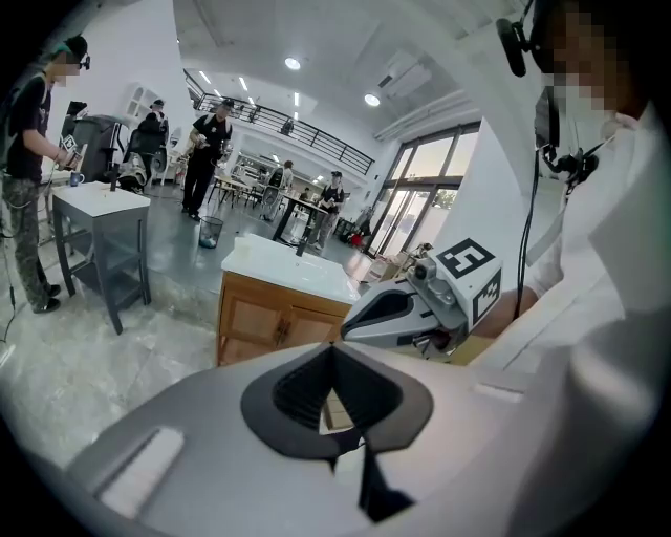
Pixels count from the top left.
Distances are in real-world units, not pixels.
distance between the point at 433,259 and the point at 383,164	6.01 m.
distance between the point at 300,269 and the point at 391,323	0.67 m.
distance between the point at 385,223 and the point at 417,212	1.12 m.
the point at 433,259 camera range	0.18 m.
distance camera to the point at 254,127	3.74 m.
